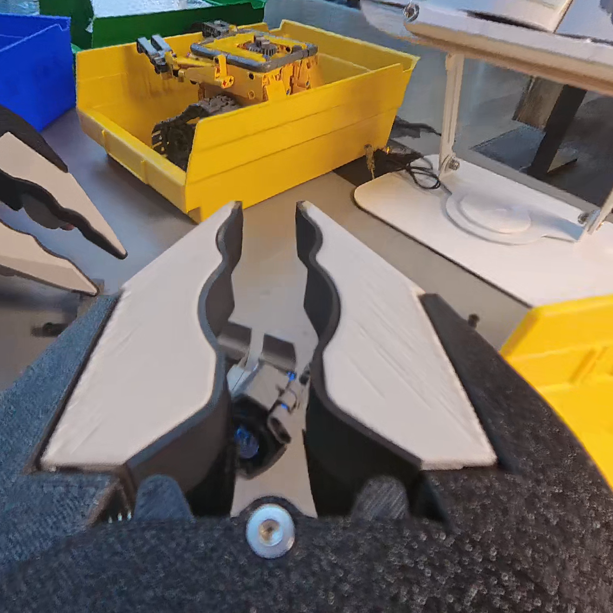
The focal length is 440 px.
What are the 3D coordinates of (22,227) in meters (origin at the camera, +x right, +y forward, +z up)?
(-0.246, 0.351, 0.071)

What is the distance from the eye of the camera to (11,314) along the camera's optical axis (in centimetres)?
28.5

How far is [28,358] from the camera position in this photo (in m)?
0.264

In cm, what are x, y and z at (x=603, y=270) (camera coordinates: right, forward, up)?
(23.8, 37.1, 3.5)

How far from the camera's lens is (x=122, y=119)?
44.1cm

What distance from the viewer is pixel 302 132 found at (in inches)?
14.90

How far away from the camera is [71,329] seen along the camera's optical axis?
0.083 meters

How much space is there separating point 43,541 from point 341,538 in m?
0.037

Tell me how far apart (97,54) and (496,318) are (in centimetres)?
43.4

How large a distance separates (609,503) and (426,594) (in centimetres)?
3.1

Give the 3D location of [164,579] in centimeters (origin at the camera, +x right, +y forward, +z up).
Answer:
(-1.6, 5.1, -2.9)

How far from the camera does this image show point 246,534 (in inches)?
2.18

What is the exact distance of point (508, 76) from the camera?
2971 millimetres

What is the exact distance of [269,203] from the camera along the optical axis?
40.6cm

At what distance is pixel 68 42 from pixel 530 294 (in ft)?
1.886

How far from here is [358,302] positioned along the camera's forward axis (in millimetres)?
94
